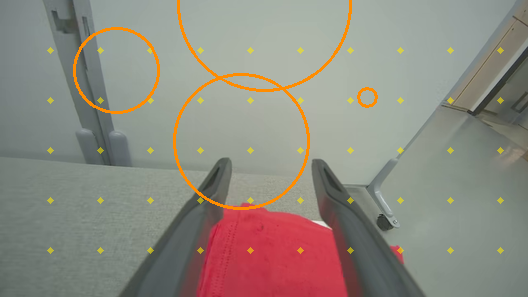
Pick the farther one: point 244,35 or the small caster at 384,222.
The small caster at 384,222.

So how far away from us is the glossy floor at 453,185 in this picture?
124.7cm.

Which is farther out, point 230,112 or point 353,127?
Point 353,127.

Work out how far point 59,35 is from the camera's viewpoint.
38.2cm.

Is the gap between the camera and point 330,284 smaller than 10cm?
Nope.

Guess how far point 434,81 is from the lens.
60.7cm.

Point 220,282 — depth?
16.1cm.

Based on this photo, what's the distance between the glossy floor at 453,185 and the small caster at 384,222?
82.0cm.

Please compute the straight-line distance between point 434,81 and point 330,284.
70.7cm.

